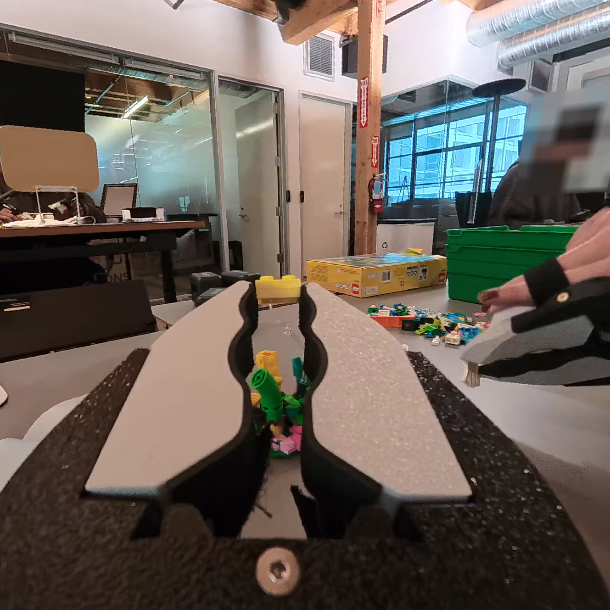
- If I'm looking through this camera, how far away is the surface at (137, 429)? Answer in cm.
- 7.0 centimetres.
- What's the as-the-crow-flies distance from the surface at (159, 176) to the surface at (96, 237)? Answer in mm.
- 2414 millimetres.
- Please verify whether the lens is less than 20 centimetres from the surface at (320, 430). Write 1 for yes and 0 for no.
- 1
